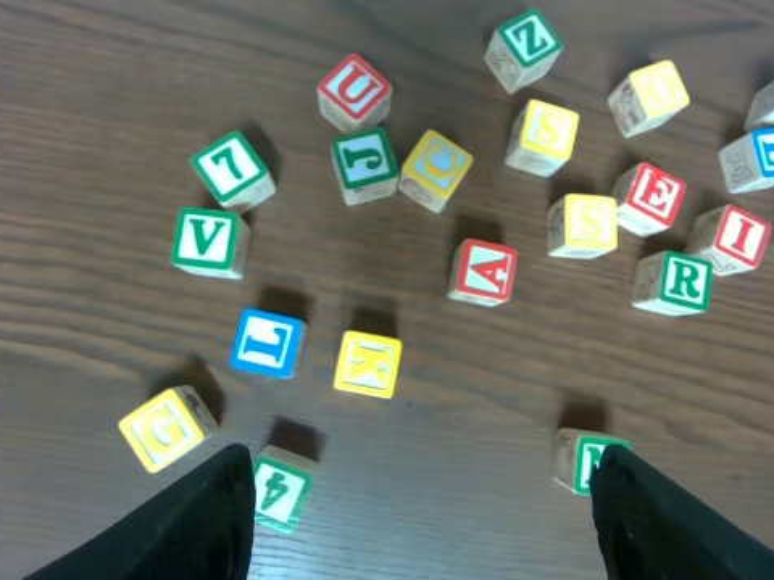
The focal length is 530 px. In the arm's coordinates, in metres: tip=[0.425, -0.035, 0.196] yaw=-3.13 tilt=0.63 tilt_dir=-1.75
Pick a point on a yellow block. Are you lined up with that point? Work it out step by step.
Yellow block: at (371, 353)
Where the gripper would land, going straight down: (367, 406)
Error right in the image: about -0.001 m
Error up in the image: about 0.029 m
Image right, in the arm's axes = (cos(yaw), sin(yaw)) = (cos(-3.13), sin(-3.13)) = (-1.000, -0.012)
Image up, in the arm's axes = (-sin(yaw), cos(yaw)) = (0.012, -1.000)
Move = error right * image right + error up * image up = -0.001 * (-1.000, -0.012) + 0.029 * (0.012, -1.000) = (0.001, -0.029) m
Goal = tip + move = (0.425, -0.035) + (0.001, -0.029) = (0.426, -0.064) m
Length of the move = sqrt(0.001^2 + (-0.029)^2) = 0.029 m
Lined up (within 0.02 m)? 0.029 >= 0.02, so no
